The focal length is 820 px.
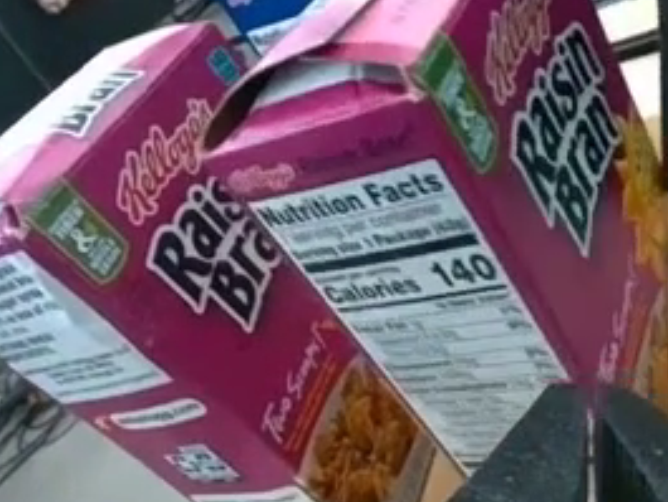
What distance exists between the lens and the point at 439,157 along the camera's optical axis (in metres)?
0.114

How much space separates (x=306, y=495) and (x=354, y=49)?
0.110 meters

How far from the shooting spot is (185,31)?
19.7 cm

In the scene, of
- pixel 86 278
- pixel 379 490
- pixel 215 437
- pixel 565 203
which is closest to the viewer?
pixel 565 203

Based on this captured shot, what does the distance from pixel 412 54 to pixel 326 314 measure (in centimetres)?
10.2

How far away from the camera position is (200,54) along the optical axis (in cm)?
19.3

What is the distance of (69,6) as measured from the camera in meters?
5.305

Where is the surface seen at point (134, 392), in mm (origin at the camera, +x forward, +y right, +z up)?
(177, -39, -29)

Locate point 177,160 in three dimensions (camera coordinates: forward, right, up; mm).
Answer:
(182, -31, 19)

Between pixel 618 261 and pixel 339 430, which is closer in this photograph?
pixel 618 261

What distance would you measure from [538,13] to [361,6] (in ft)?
0.104

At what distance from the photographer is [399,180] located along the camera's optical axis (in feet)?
0.388

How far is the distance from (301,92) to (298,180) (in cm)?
1.3

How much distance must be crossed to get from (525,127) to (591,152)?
0.024 meters

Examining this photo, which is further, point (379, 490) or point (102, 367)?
point (379, 490)

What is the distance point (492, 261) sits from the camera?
124 millimetres

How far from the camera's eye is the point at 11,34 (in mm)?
5067

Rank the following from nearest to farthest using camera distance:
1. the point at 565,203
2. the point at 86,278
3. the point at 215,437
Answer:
the point at 565,203 → the point at 86,278 → the point at 215,437

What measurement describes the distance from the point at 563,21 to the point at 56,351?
11.7 cm

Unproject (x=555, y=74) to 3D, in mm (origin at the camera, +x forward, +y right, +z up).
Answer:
(140, 39, 31)

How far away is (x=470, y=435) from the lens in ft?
0.512

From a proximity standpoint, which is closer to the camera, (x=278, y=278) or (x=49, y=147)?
(x=49, y=147)

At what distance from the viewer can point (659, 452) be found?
0.252 feet
